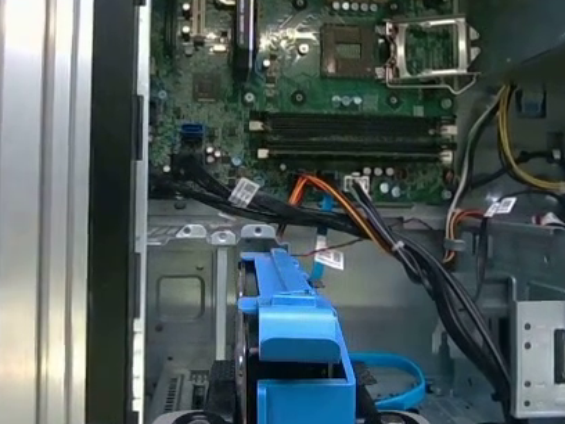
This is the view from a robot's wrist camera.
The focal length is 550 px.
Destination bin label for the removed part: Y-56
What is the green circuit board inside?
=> An open metal computer case.
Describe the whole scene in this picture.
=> The view looks into a metal computer case with a green circuit board at the top and bundles of black, orange and yellow cables running down the right side. A bright blue plastic part stands out at the bottom center, above a bare grey metal area. A shiny metal edge runs down the left side.
Distance, pixel (392, 414) to the bare metal bay floor seen at (183, 291)?
=> Around 326 mm, point to point.
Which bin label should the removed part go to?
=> The removed part should go to bin Y-56.
Is pixel (452, 280) further back in the scene than the bare metal bay floor seen at (183, 291)? True or false?
=> False.
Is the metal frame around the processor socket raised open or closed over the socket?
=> Open, swung away from the socket.
